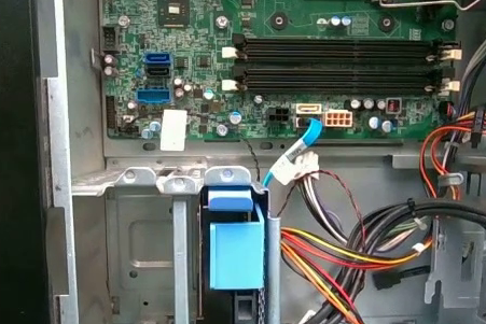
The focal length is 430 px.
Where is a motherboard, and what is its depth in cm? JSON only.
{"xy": [260, 31], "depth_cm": 28.8}
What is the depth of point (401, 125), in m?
0.302
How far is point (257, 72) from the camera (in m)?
0.285
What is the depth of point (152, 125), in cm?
28.7
